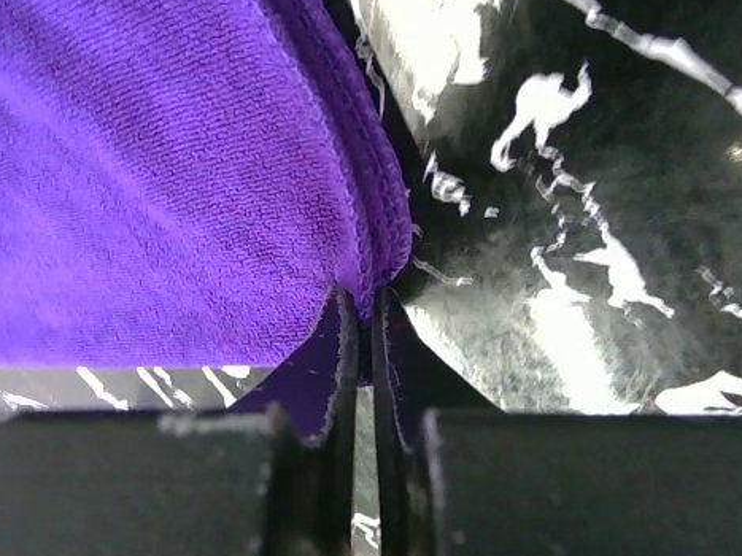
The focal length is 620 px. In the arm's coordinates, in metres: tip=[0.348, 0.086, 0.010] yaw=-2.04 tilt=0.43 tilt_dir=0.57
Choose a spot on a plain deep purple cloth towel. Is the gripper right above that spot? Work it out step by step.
Plain deep purple cloth towel: at (129, 164)
Going straight down, the gripper lands at: (366, 299)
Error right in the image ≈ -0.055 m
Error up in the image ≈ 0.029 m
Image right, in the arm's axes = (cos(yaw), sin(yaw)) = (cos(-2.04), sin(-2.04)) = (-0.452, -0.892)
Image up, in the arm's axes = (-sin(yaw), cos(yaw)) = (0.892, -0.452)
Move = error right × image right + error up × image up = -0.055 × (-0.452, -0.892) + 0.029 × (0.892, -0.452) = (0.051, 0.036) m
New position = tip + move = (0.348, 0.086) + (0.051, 0.036) = (0.399, 0.122) m
Distance to move = √(0.051² + 0.036²) = 0.062 m
Lined up (within 0.02 m)? 0.062 ≥ 0.02, so no
